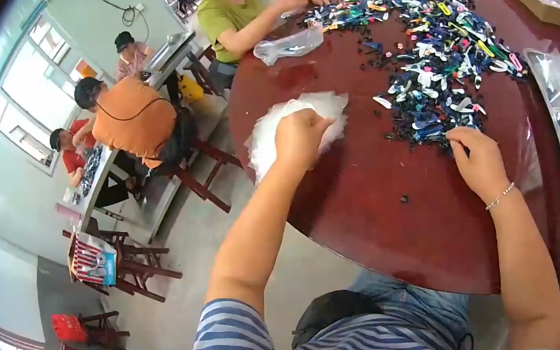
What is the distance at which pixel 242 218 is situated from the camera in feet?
1.121

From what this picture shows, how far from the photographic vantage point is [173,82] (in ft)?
7.112

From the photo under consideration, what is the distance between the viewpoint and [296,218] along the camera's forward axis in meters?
0.420

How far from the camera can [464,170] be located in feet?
0.905

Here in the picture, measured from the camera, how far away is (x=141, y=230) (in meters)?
1.857

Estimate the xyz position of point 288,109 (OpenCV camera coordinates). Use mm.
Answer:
(15, -148, 536)

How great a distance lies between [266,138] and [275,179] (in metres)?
0.189

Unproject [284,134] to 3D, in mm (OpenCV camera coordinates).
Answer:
(5, -64, 383)

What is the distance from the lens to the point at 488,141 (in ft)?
0.806

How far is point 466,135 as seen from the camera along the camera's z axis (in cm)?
27.7

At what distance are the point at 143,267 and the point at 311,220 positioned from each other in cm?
185.0

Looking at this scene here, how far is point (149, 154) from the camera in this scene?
43.15 inches

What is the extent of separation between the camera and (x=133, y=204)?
6.629 ft

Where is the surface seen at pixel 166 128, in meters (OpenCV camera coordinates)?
(-0.593, -0.238, 1.133)
